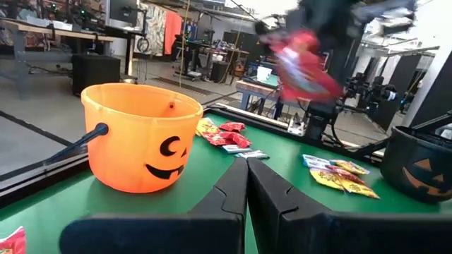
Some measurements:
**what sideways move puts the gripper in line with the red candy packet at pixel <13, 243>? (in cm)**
Approximately 20.6 centimeters to the left.

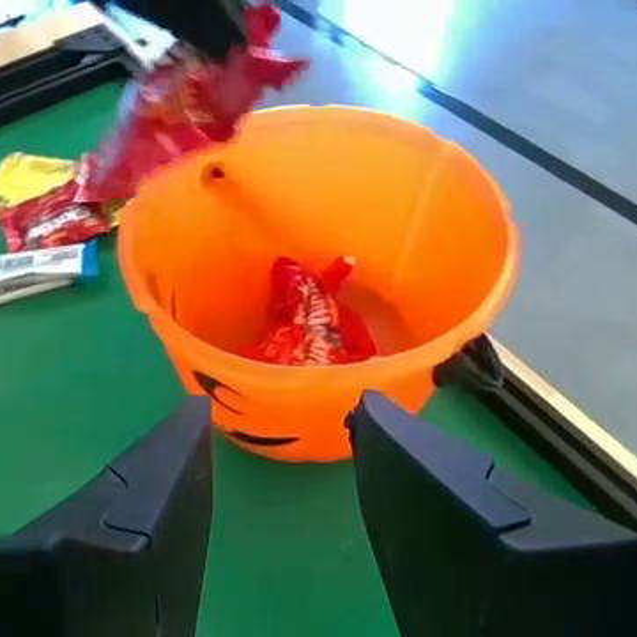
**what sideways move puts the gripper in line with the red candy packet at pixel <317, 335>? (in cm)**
Approximately 4.0 centimeters to the right.

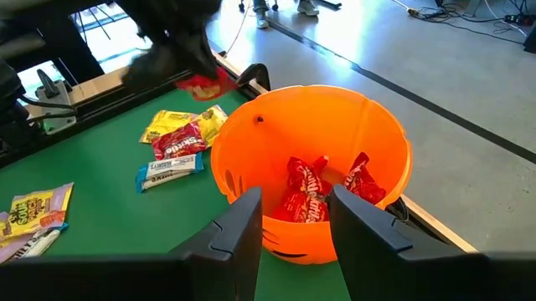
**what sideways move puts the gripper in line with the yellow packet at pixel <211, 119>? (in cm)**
Approximately 11.7 centimeters to the left.

